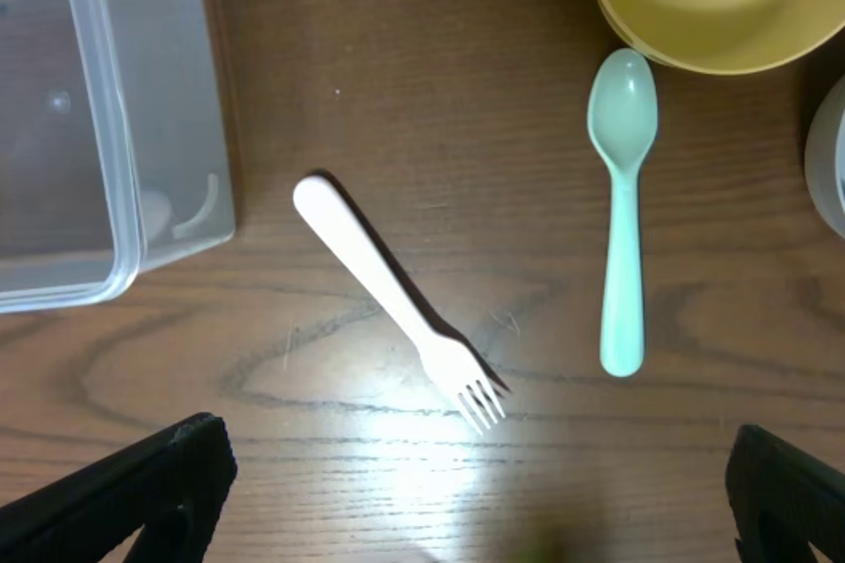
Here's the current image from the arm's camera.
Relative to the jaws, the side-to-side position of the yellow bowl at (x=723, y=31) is 4.5 inches to the right.
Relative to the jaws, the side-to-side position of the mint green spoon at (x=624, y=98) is 2.8 inches to the right.
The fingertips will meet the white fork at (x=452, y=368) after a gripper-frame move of 0.4 inches to the left, 3.6 inches down and 6.3 inches forward.
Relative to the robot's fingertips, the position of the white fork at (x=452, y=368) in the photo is higher.
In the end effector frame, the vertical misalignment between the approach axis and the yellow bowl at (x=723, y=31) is 2.9 inches up.
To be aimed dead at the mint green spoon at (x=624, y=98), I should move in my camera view up.
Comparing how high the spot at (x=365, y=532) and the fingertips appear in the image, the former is lower.
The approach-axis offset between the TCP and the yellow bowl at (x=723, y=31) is 7.6 inches.
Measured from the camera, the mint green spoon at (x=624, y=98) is 9.6 inches away.
